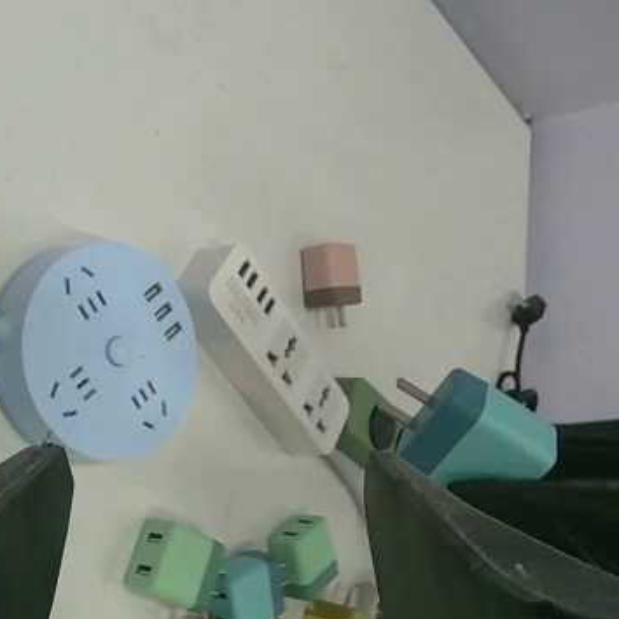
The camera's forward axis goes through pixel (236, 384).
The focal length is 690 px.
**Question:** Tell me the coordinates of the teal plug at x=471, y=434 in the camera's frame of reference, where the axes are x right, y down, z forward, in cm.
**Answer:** 8.3, 1.8, 24.2

